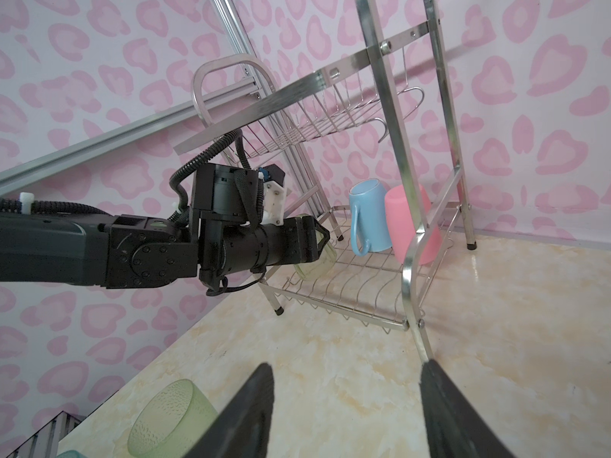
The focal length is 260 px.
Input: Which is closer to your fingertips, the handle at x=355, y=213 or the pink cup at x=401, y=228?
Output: Closest is the pink cup.
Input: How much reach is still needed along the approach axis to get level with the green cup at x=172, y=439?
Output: Something like 0.090 m.
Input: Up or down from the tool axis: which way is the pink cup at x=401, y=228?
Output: For pointing at the pink cup at x=401, y=228, the required vertical shift in gripper coordinates is down.
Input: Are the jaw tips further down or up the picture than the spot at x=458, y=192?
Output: In the picture, the jaw tips appear further down.
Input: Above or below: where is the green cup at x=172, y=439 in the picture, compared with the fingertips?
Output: The green cup at x=172, y=439 appears below the fingertips in the picture.
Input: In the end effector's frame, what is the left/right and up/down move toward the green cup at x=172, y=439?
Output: 0.182 m left and 0.222 m down in the gripper's own frame.
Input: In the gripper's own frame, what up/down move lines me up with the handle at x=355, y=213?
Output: The up/down move of the end effector in its own frame that lines it up with the handle at x=355, y=213 is 0.090 m down.
